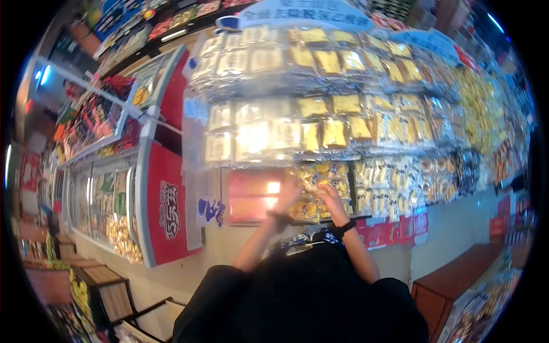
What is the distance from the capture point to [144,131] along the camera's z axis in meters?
0.86

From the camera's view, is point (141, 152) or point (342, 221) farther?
point (141, 152)

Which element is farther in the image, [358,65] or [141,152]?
[141,152]

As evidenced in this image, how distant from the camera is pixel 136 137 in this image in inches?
32.41

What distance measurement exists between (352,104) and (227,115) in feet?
1.55

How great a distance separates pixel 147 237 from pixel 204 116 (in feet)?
2.53

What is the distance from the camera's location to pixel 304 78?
0.52 metres

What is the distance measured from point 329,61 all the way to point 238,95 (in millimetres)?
343

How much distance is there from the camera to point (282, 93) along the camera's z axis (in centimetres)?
58.1

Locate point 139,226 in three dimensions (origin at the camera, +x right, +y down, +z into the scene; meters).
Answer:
(-0.754, 0.305, 0.734)

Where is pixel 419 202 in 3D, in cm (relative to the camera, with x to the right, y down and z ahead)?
(59.3, 12.7, 53.0)

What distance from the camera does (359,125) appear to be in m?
0.58

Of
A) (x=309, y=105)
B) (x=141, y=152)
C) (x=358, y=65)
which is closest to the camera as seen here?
(x=358, y=65)

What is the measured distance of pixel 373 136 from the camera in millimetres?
576

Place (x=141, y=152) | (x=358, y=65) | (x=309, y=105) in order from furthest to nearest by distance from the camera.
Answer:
1. (x=141, y=152)
2. (x=309, y=105)
3. (x=358, y=65)

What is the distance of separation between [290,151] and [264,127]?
12.2cm

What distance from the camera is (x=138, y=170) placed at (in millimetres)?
826

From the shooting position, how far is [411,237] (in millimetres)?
1263

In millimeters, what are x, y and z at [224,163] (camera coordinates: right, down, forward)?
(-171, -29, 582)

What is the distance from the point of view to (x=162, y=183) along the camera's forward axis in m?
1.00

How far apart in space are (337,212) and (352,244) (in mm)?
109

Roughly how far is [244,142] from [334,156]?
0.33 meters

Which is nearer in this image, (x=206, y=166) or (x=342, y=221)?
(x=342, y=221)
